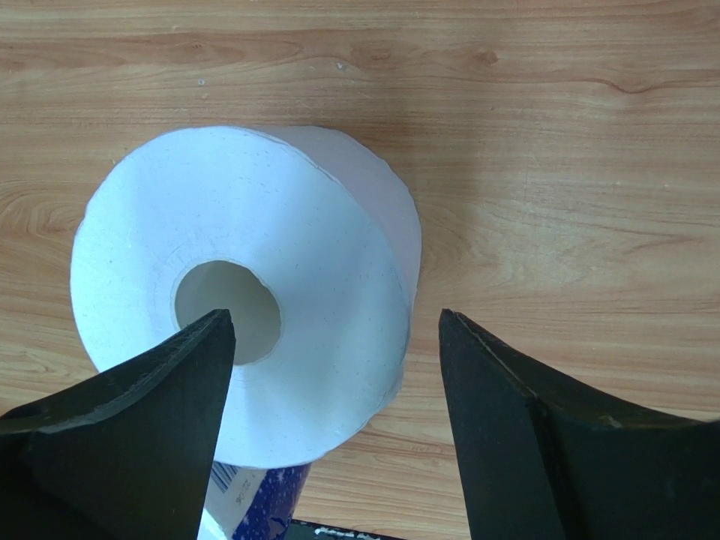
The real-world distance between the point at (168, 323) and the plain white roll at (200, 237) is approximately 0.032 m.
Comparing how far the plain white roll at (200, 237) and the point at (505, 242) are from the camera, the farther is the point at (505, 242).
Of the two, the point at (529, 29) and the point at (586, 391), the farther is the point at (529, 29).
